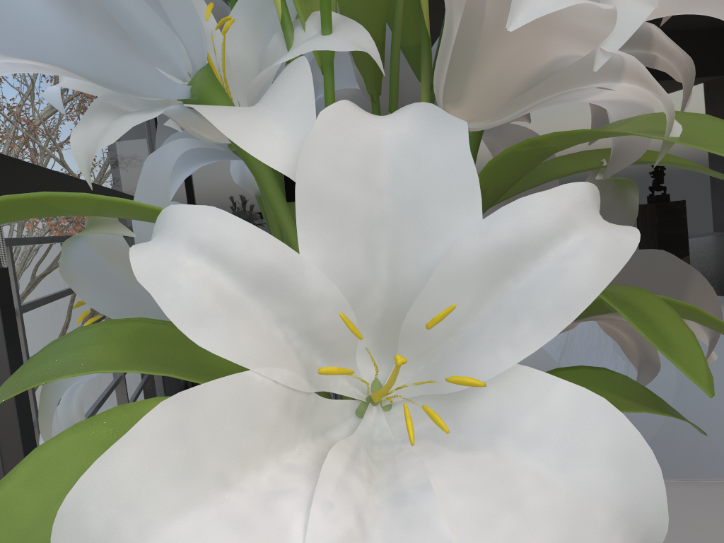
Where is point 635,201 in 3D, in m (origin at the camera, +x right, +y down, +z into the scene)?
(0.17, -0.04, 0.39)

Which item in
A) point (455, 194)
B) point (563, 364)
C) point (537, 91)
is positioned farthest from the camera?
point (563, 364)

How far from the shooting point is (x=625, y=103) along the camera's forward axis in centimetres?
30

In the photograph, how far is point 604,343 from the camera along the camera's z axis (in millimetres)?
2312

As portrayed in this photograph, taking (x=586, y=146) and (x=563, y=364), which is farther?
(x=586, y=146)

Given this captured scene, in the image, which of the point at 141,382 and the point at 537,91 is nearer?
the point at 537,91

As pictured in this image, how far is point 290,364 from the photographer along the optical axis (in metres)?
0.23

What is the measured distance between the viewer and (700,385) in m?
0.24

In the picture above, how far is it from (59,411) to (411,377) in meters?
0.26

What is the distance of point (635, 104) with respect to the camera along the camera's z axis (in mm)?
299

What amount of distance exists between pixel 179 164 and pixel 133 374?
7.47 feet

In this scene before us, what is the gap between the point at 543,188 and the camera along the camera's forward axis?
0.44 m

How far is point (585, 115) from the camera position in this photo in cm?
398

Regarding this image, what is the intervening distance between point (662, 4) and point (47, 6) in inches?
10.7

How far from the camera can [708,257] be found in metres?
4.22

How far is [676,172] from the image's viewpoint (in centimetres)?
413

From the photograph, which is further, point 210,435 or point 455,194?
point 455,194

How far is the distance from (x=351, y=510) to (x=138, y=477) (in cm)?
7

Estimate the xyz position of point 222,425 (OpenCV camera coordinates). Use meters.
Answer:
(-0.05, 0.05, 0.21)

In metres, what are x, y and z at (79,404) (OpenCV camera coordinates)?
(-0.20, 0.10, 0.44)

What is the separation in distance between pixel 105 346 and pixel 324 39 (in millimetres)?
182

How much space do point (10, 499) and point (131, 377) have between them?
2.38m

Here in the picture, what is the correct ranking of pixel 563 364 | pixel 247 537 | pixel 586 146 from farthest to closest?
pixel 586 146 → pixel 563 364 → pixel 247 537
